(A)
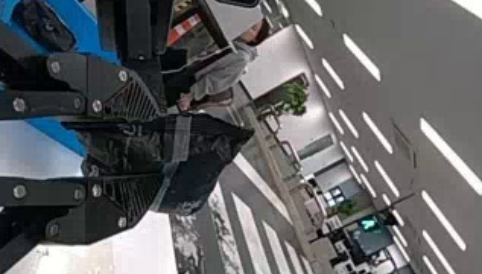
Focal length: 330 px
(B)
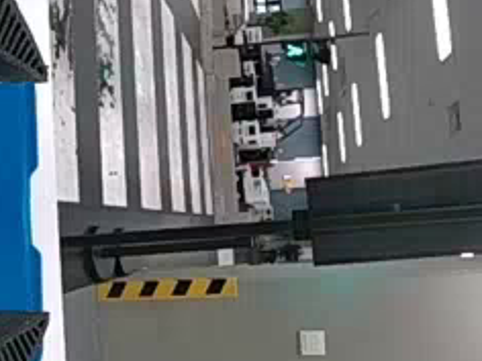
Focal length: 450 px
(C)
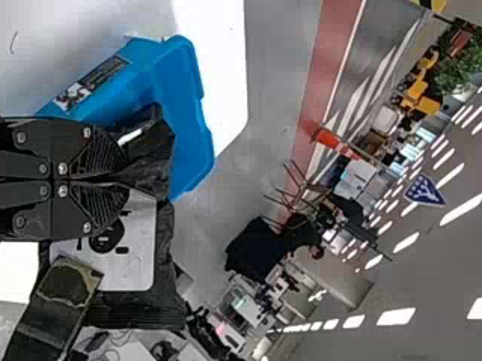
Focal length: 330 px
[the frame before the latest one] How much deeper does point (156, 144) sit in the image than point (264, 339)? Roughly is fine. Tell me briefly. 1.6 metres farther.
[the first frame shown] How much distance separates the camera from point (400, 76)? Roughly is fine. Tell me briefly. Close to 4.6 metres.
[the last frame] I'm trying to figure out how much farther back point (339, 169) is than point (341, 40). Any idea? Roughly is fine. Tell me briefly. Point (339, 169) is 4.7 metres farther back.
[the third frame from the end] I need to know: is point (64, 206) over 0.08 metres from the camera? Yes.
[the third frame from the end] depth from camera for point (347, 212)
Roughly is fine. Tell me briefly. That's 7.7 metres.
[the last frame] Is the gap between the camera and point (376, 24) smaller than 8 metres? Yes.
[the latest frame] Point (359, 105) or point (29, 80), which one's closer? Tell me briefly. Point (29, 80) is nearer.
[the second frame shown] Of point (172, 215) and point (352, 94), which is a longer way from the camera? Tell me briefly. Point (352, 94) is further away.
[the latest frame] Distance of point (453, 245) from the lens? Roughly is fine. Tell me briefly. Looks like 5.2 metres.
